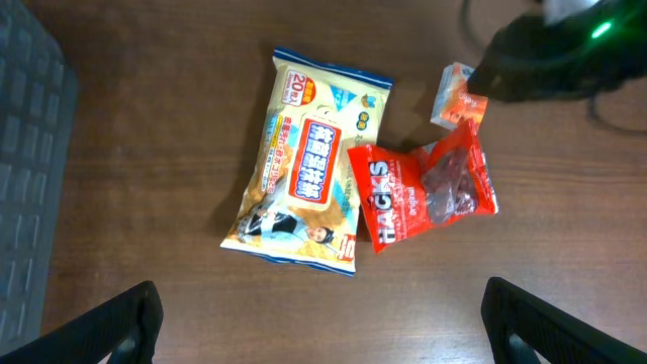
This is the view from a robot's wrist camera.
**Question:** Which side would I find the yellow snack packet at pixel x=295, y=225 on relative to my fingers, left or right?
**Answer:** left

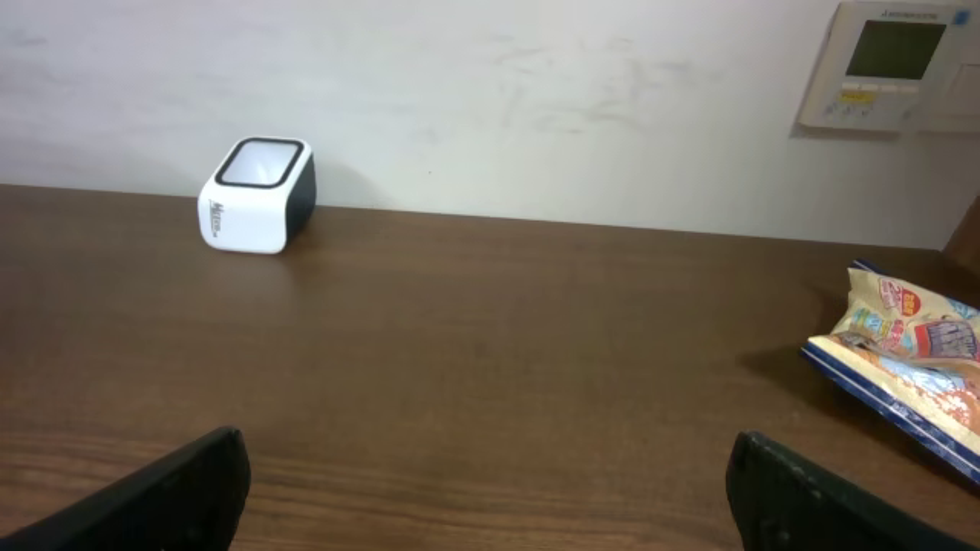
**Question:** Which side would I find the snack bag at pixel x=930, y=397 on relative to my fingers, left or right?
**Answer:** right

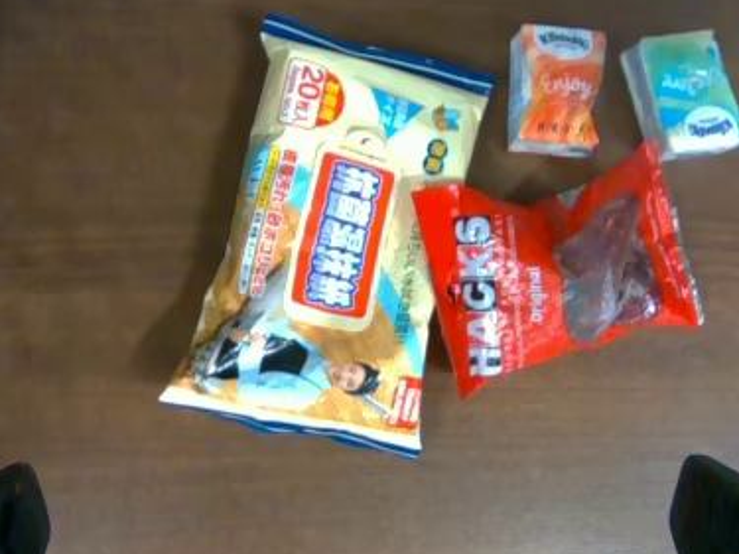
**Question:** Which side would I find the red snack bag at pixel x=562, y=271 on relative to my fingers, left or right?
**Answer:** right

